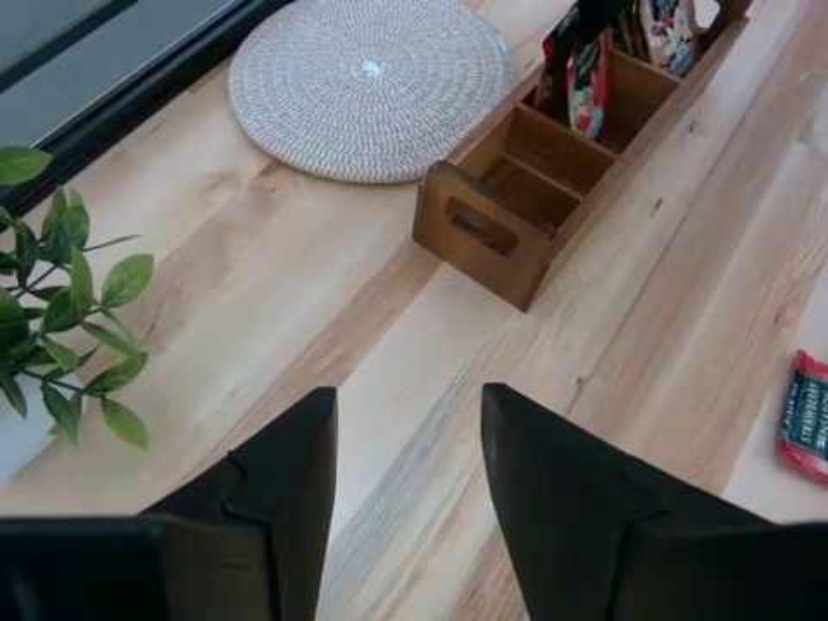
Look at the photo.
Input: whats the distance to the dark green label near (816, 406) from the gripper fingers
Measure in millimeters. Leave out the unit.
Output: 272
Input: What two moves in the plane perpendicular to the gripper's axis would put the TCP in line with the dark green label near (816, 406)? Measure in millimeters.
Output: 215 right, 80 down
